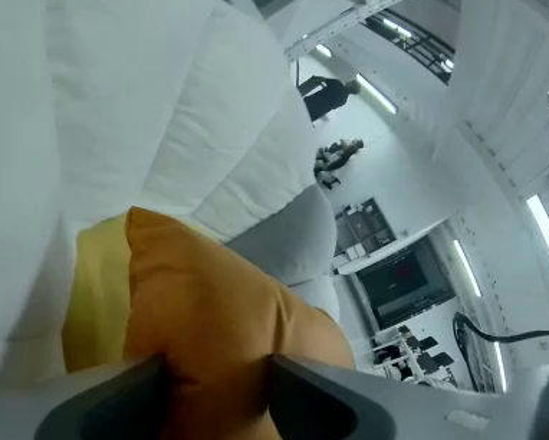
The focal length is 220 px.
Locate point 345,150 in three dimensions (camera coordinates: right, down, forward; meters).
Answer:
(1.348, -1.303, 4.152)

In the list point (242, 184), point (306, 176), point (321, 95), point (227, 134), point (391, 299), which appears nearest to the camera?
point (227, 134)

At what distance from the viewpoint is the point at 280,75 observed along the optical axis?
404mm

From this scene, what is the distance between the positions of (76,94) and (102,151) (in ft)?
0.217

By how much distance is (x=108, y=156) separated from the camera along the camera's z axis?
6.99 inches

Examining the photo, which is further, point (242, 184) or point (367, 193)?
point (367, 193)

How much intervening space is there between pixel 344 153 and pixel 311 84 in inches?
53.20

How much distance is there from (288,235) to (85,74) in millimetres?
468

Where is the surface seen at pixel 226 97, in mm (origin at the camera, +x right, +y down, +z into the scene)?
(-65, -189, 311)

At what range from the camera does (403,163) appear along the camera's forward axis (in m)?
4.091

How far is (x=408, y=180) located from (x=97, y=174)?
4.728 meters

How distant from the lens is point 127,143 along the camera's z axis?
19.7cm

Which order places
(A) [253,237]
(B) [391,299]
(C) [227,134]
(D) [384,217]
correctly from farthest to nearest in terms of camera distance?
(B) [391,299] → (D) [384,217] → (A) [253,237] → (C) [227,134]

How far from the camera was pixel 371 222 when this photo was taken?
4.024 metres

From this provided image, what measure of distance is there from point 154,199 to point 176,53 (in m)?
0.206

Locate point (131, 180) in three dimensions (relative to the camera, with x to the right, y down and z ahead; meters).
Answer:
(-0.177, -0.056, 0.237)

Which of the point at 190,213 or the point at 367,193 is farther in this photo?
the point at 367,193

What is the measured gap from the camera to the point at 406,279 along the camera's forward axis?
5344 mm

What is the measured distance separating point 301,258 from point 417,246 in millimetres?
6149

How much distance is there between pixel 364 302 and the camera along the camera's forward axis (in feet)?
17.952

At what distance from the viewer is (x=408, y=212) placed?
3.891 m

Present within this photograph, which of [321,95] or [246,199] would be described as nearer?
[246,199]

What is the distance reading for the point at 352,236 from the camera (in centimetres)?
406.6
